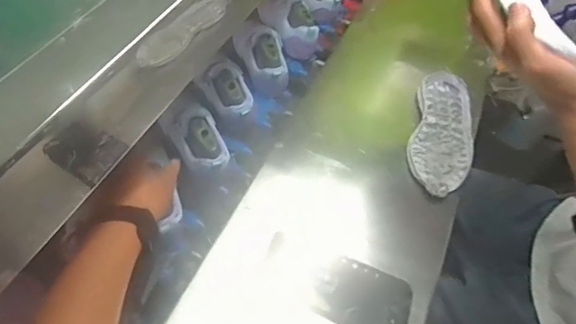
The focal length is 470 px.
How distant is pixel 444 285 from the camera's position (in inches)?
29.48

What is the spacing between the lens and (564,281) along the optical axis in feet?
2.33

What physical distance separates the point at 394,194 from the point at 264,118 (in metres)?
0.23

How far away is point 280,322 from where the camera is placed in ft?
1.73

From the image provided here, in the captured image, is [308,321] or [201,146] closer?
[308,321]

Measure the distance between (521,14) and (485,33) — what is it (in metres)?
0.06

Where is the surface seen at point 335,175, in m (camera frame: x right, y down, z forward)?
(0.057, 0.015, 0.643)

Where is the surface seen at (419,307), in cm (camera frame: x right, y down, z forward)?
(13.6, 15.5, 56.3)

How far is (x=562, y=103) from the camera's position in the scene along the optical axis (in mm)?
456

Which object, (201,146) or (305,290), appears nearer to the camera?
(305,290)

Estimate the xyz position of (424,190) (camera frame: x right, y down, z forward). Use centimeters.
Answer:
(16.4, 3.3, 63.8)

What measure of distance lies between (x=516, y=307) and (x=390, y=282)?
252mm

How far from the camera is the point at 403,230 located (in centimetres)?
61.1

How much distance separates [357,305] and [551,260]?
0.34 metres

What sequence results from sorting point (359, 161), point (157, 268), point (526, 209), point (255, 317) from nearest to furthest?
1. point (157, 268)
2. point (255, 317)
3. point (359, 161)
4. point (526, 209)

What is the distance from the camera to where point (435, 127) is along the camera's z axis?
2.319ft

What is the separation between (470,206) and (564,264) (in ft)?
0.49

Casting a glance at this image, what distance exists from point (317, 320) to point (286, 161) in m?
0.21

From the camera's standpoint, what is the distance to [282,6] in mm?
808

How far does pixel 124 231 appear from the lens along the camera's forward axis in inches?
15.79

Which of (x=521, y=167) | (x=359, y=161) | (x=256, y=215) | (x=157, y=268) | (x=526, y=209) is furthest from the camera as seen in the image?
(x=521, y=167)

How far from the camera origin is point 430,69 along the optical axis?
1.07 metres

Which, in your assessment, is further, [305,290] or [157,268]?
[305,290]
